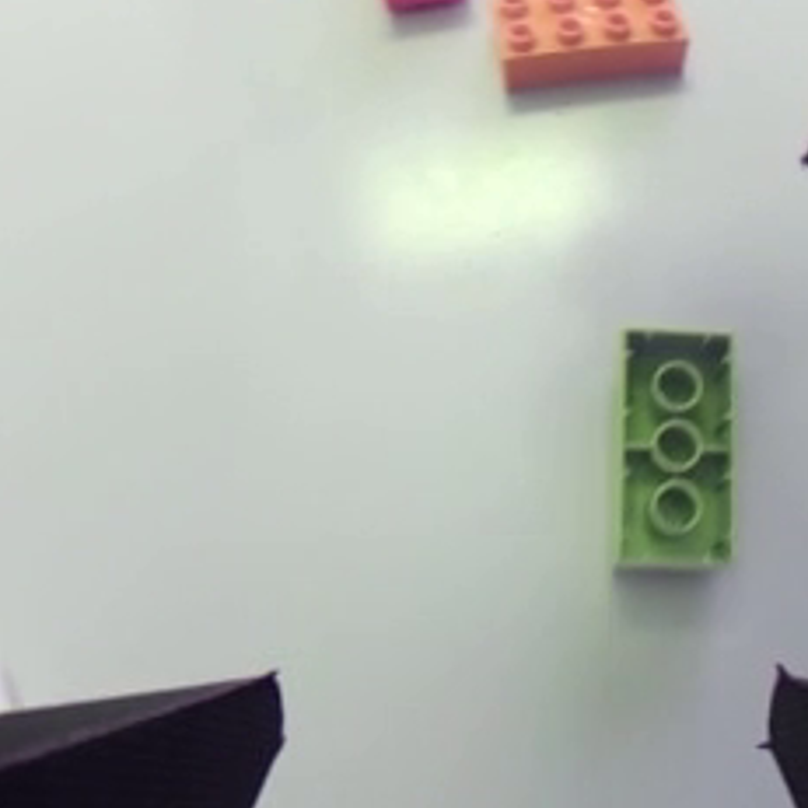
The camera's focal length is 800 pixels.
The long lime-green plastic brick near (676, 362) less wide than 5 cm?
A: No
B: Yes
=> B
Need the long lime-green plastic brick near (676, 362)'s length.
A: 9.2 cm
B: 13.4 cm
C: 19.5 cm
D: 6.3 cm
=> D
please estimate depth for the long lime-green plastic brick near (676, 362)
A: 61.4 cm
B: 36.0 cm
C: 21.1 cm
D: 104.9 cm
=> C
